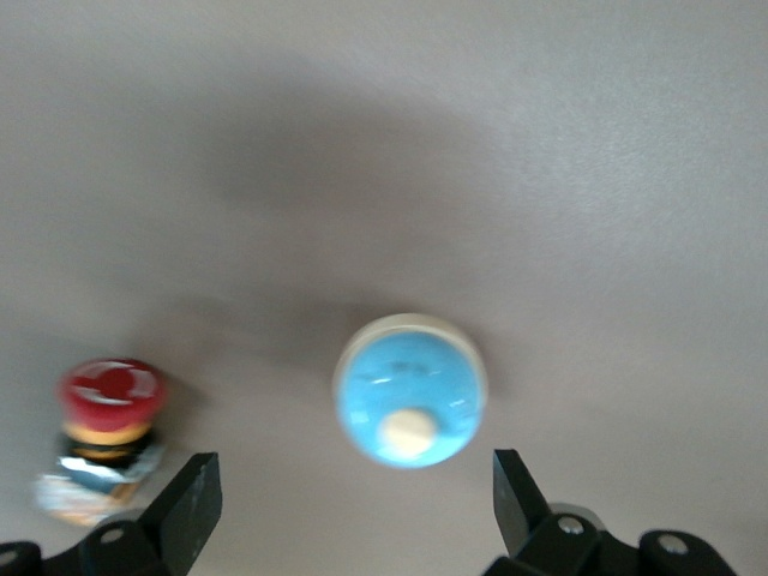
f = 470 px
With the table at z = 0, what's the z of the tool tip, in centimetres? 5.1 cm
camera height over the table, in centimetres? 18.7 cm
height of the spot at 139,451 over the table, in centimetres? 1.5 cm
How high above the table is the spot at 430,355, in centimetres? 2.5 cm
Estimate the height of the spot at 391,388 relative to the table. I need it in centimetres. 3.6 cm
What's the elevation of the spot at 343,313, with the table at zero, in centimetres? 0.0 cm
